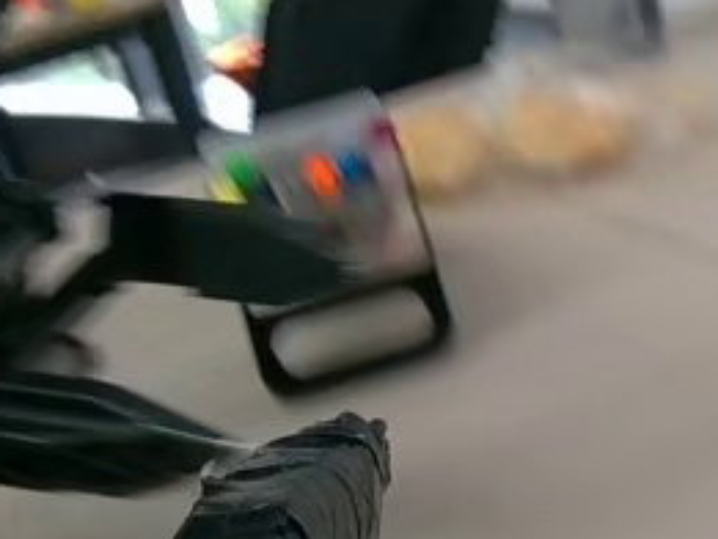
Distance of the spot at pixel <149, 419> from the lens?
26.4 centimeters.
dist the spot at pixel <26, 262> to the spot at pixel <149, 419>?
Close to 5.5 centimeters.
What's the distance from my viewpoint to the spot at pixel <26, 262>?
It's roughly 28.7 centimeters from the lens.
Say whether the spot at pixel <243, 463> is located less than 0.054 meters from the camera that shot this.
no
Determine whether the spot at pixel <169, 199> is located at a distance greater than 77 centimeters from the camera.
no
